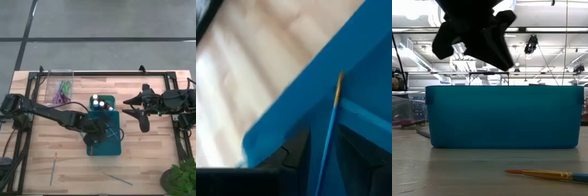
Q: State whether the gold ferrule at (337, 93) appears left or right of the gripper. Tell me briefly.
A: With respect to the fingers, the gold ferrule at (337, 93) is located on the right.
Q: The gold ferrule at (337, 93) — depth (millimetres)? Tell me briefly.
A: The z-distance from the camera to the gold ferrule at (337, 93) is 232 millimeters.
